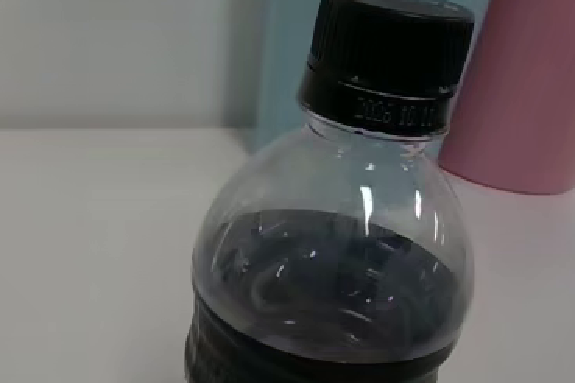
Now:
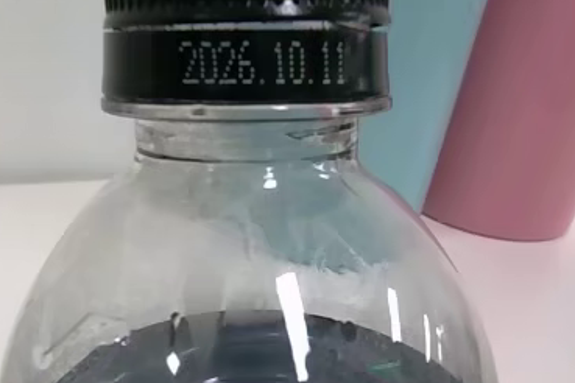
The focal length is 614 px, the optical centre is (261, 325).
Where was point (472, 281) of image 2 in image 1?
[481, 225]
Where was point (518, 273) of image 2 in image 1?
[523, 220]
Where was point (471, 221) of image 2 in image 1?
[485, 175]
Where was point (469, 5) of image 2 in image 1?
out of view
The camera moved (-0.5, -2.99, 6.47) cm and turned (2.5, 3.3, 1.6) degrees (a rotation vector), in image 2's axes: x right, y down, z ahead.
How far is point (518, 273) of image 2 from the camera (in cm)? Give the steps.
Same point in image 1: (523, 220)
Lens distortion: small
Corrected for the turn = (523, 220) rotated by (-2.5, -3.3, -1.6) degrees = (478, 243)
Shift in x = 478 - 518 = -40 px
Pixels from centre = 478 - 261 = 217 px
Depth = (focal length · move right - pixels from centre · move ahead) / shift = (614 · (-0.5) - 217 · 6.47) / (-40) = (-307 - 1403.99) / (-40) = -1710.99 / (-40) = 42.8 cm
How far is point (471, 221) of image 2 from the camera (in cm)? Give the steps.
Same point in image 1: (485, 175)
Lens distortion: small
Corrected for the turn = (485, 175) rotated by (-2.5, -3.3, -1.6) degrees = (440, 200)
Shift in x = 440 - 471 = -31 px
Pixels from centre = 440 - 261 = 179 px
Depth = (focal length · move right - pixels from centre · move ahead) / shift = (614 · (-0.5) - 179 · 6.47) / (-31) = (-307 - 1158.13) / (-31) = -1465.13 / (-31) = 47.3 cm
